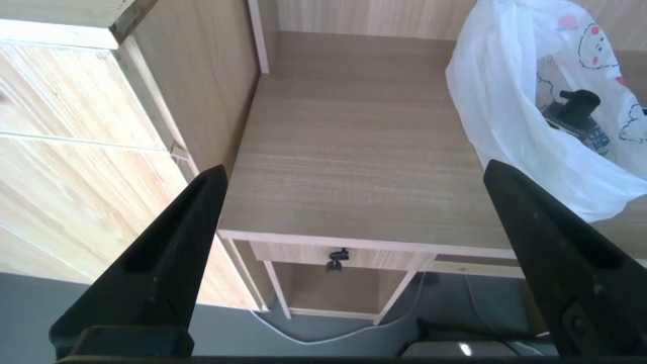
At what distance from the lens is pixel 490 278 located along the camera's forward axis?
1082mm

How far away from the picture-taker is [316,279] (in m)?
0.97

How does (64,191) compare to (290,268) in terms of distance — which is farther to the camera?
(290,268)

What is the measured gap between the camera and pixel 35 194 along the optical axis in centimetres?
50.6

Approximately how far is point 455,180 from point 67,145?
0.49m

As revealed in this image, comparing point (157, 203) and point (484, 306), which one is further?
point (484, 306)

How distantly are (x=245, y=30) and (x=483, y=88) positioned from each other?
0.36 m

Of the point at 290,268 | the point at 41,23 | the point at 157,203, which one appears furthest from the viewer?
the point at 290,268

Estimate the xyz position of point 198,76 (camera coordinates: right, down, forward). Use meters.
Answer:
(-0.137, -0.132, 0.392)

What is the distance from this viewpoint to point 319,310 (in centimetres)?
93.5

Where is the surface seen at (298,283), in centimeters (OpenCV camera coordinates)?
(-5.2, 26.6, 96.2)

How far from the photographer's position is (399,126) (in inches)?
20.97

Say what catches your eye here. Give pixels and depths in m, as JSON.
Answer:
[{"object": "pump bottle", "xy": [578, 106], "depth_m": 0.400}, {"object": "counter", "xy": [334, 212], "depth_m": 0.444}, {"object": "bag", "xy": [526, 110], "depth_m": 0.368}]

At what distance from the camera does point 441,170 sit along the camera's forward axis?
487 mm

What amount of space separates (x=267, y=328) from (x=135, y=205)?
25.44 inches

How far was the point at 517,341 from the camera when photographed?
0.98 m

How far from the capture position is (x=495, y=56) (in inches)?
16.20

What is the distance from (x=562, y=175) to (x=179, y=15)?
0.43m
